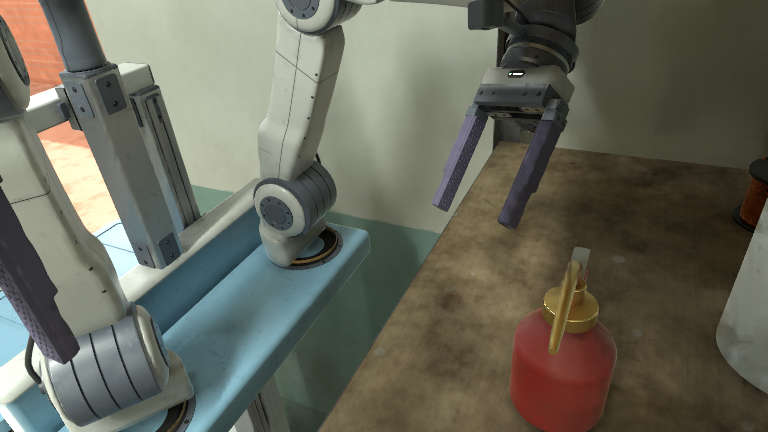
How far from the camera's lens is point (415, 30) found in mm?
926

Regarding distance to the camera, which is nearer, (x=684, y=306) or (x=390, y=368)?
(x=390, y=368)

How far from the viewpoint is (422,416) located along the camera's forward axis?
1.427 feet

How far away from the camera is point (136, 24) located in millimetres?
1212

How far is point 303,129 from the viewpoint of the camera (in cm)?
71.0

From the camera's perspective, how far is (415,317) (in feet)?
1.758

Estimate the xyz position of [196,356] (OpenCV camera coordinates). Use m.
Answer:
(-0.254, 0.190, 0.686)

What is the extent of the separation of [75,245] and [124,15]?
3.210ft

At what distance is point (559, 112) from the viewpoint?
443 millimetres

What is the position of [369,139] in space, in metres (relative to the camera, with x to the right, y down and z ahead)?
(-0.031, -0.165, 1.096)

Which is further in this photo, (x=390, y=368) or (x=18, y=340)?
(x=18, y=340)

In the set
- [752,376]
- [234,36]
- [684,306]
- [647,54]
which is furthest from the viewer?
[234,36]

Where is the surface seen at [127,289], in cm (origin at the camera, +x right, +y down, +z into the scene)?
(-34.9, 10.0, 69.0)

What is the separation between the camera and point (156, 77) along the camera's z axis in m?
1.277

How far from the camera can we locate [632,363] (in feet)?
1.527

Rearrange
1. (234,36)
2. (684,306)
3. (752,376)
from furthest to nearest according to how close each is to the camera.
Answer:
(234,36), (684,306), (752,376)

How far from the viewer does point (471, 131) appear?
50.9 centimetres

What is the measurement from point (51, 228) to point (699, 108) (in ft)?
2.877

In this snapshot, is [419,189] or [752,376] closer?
[752,376]

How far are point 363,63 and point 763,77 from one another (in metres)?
0.659

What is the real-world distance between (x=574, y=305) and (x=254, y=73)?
0.958 m

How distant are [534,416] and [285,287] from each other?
0.475 metres

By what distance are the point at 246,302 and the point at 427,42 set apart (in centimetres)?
55.7
